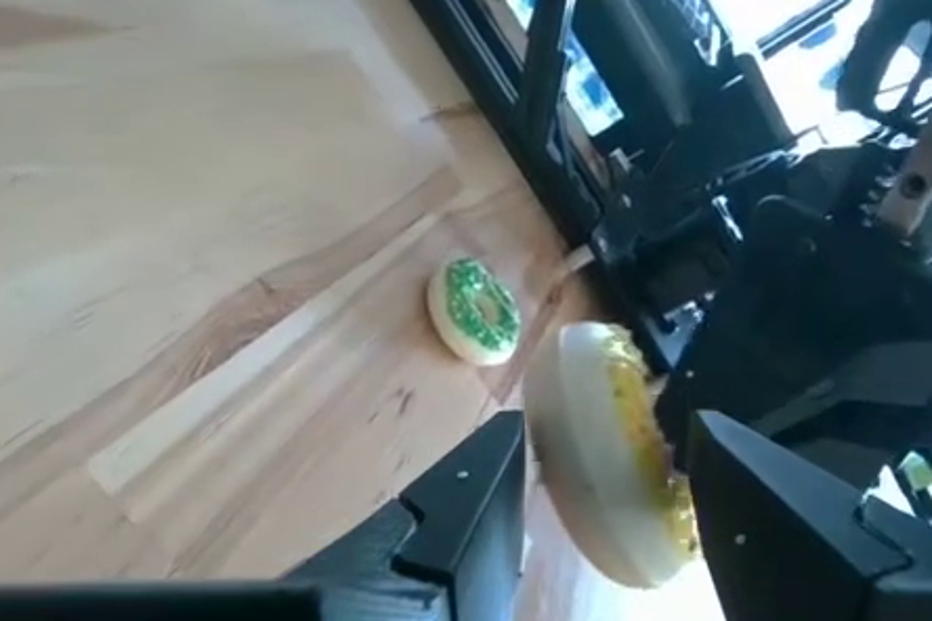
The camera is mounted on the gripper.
Input: Should a hand pushing the green sprinkled donut toward the gripper rest on its left side, camera's view?
Output: yes
Input: To close up the packing gap between the gripper and the green sprinkled donut, which direction should the green sprinkled donut be pushed, as seen from the camera, right or left?
Output: right
